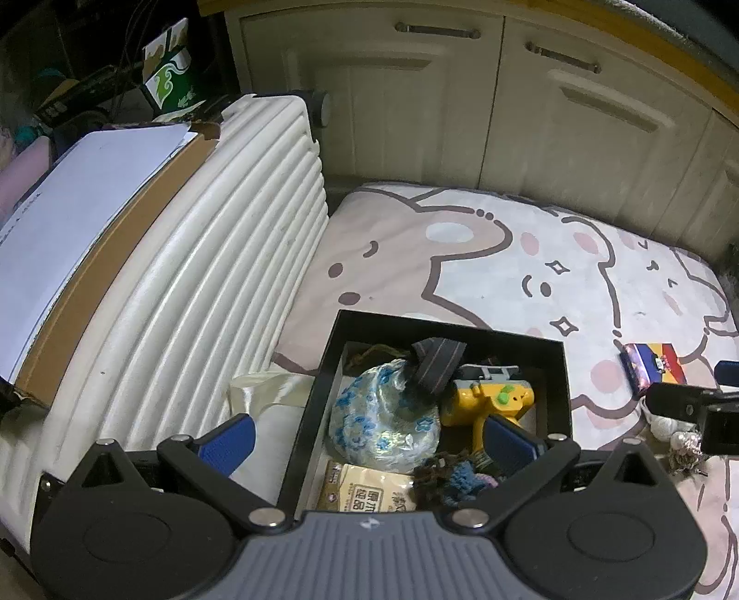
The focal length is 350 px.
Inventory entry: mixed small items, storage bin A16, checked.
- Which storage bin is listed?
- Bin A16
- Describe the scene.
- An open black box of mixed small items sits on a cloth printed with cartoon faces, with gripper jaws in the foreground. A ribbed white case stands to the left, and pale cabinet doors are behind. A few small items lie on the cloth to the right of the box.
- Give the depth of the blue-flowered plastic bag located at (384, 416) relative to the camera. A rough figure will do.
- 11 in
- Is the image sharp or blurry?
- Mostly sharp, slightly grainy
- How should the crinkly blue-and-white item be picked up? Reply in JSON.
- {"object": "crinkly blue-and-white item", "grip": "gentle pinch", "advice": "Close the jaws slowly and lift straight up to avoid tearing or crushing it."}
